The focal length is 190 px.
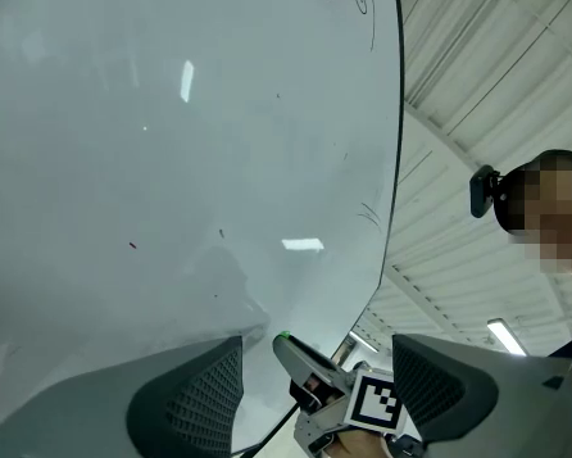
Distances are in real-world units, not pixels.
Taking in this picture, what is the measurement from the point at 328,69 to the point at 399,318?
435.5cm

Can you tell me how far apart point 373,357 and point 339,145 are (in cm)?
647.3

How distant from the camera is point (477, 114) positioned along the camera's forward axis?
32.88 inches

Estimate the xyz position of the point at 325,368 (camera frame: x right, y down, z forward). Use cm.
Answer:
(4.6, 18.8, 21.9)

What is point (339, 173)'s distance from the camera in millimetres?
280

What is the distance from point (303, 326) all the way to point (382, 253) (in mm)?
471

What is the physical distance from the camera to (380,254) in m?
0.65

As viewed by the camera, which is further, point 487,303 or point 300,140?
point 487,303

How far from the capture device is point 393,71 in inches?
11.17

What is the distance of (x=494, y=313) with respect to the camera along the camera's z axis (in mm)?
1497

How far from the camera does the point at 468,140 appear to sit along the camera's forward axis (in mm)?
988

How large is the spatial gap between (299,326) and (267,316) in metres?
0.13

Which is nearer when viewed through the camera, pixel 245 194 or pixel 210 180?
pixel 210 180

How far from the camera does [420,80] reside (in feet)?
3.31

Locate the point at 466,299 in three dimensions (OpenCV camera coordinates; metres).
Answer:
(2.351, 0.938, 1.783)

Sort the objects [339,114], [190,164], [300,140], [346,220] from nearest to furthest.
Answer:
[190,164]
[300,140]
[339,114]
[346,220]

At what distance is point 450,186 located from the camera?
4.248ft

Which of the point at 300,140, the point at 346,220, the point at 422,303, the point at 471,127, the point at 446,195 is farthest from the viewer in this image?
the point at 422,303

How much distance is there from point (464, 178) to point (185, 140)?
66.01 inches

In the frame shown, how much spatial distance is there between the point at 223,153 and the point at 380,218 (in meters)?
0.48

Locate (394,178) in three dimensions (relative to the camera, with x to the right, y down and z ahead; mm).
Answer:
(300, -146, 482)

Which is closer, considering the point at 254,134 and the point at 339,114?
the point at 254,134

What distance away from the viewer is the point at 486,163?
0.96 m
